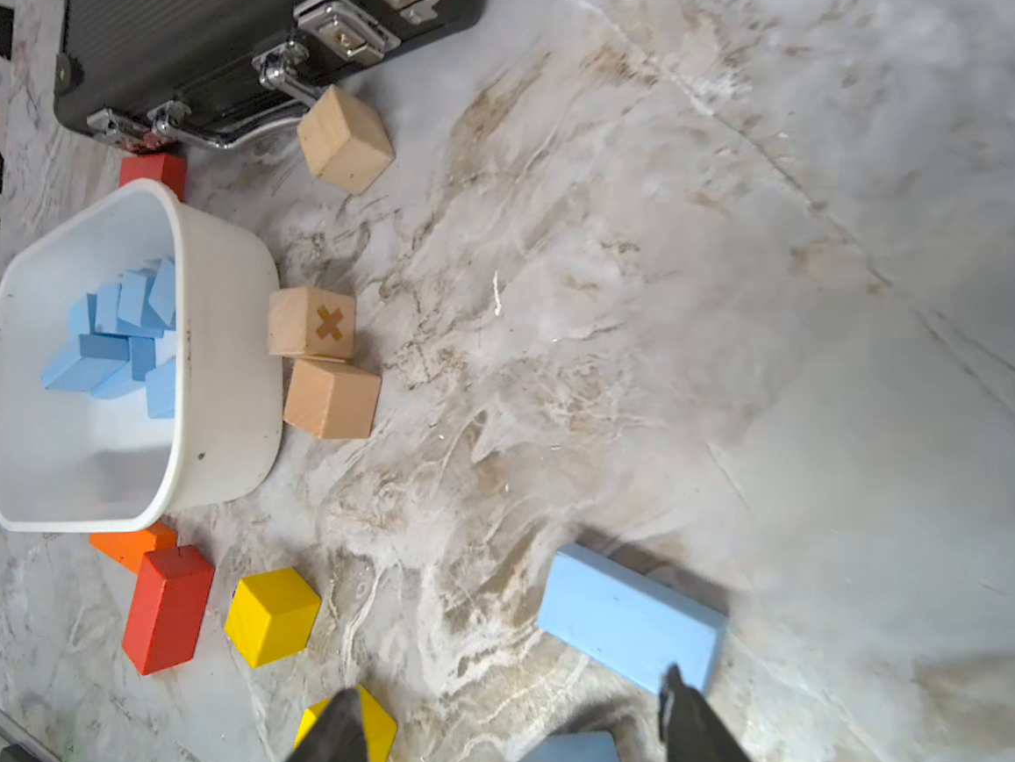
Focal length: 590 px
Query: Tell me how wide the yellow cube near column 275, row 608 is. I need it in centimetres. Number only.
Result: 4.7
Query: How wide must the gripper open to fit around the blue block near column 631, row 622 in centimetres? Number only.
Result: 3.1
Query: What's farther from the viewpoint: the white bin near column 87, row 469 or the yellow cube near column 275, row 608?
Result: white bin
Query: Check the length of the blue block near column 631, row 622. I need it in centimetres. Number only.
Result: 6.0
